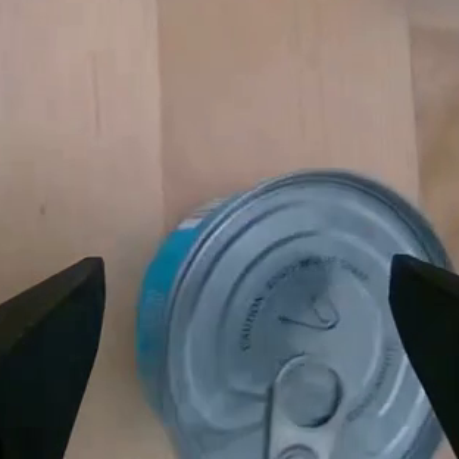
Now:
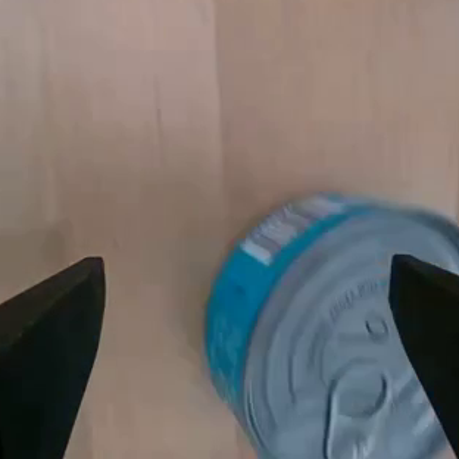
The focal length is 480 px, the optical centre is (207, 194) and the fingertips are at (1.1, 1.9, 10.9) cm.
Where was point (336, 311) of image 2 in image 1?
[274, 287]
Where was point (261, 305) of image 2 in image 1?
[183, 274]
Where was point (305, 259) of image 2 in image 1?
[235, 224]
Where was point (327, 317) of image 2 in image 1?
[263, 292]
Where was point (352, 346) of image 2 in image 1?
[295, 336]
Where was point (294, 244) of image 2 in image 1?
[226, 209]
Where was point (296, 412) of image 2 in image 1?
[227, 417]
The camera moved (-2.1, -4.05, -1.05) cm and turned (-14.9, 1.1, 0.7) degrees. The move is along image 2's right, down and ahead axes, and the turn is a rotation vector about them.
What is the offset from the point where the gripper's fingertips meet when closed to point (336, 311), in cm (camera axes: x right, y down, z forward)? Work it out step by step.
Match in image 1: (274, 287)
Lens distortion: small
Corrected for the turn = (274, 287) rotated by (14.9, -1.1, -0.7) degrees = (264, 160)
Disparity in y = 160 − 311 = -151 px
Pixels from centre = 160 − 194 = -34 px
Depth = (focal length × move down − pixels from centre × move ahead) ÷ disparity = (480 × (-4.05) − (-34) × (-1.05)) ÷ (-151) = (-1944 − 35.7) ÷ (-151) = -1979.7 ÷ (-151) = 13.1 cm
Right of the camera = (x − centre x) × depth ÷ focal length = (336 − 207) × 13.1 ÷ 480 = 3.5 cm
Down from the camera = (y − centre y) × depth ÷ focal length = (311 − 194) × 13.1 ÷ 480 = 3.2 cm
From the fingertips = (right, down, depth) − fingertips = (3.5, 3.2, 13.1) − (1.1, 1.9, 10.9) = (2.4, 1.3, 2.2) cm
Is that point where the fingertips would close? no
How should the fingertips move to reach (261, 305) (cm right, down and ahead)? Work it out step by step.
Match in image 1: (183, 274)
Lens distortion: small
Corrected for the turn = (183, 274) rotated by (14.9, -1.1, -0.7) degrees = (174, 149)
Disparity in y = 149 − 305 = -156 px
Pixels from centre = 149 − 194 = -45 px
Depth = (focal length × move down − pixels from centre × move ahead) ÷ disparity = (480 × (-4.05) − (-45) × (-1.05)) ÷ (-156) = (-1944 − 47.25) ÷ (-156) = -1991.25 ÷ (-156) = 12.8 cm
Right of the camera = (x − centre x) × depth ÷ focal length = (261 − 207) × 12.8 ÷ 480 = 1.4 cm
Down from the camera = (y − centre y) × depth ÷ focal length = (305 − 194) × 12.8 ÷ 480 = 3.0 cm
From the fingertips = (right, down, depth) − fingertips = (1.4, 3.0, 12.8) − (1.1, 1.9, 10.9) = (0.3, 1.1, 1.9) cm
Is that point where the fingertips would close? maybe
